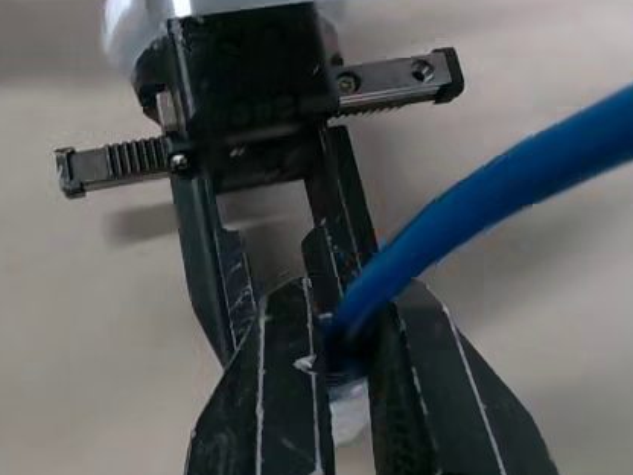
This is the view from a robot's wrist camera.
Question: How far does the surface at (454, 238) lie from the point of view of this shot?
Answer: 6.9 centimetres

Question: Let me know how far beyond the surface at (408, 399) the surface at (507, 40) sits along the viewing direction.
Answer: 17.0 centimetres

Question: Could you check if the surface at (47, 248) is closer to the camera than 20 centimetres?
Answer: yep

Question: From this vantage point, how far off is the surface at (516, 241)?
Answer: 18.1 centimetres

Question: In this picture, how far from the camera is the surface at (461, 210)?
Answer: 6.6 centimetres

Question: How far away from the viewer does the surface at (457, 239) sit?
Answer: 6.9 centimetres

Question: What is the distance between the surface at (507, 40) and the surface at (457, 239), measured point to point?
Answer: 19.5 centimetres

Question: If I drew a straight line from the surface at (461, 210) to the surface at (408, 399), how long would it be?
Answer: 2.2 centimetres

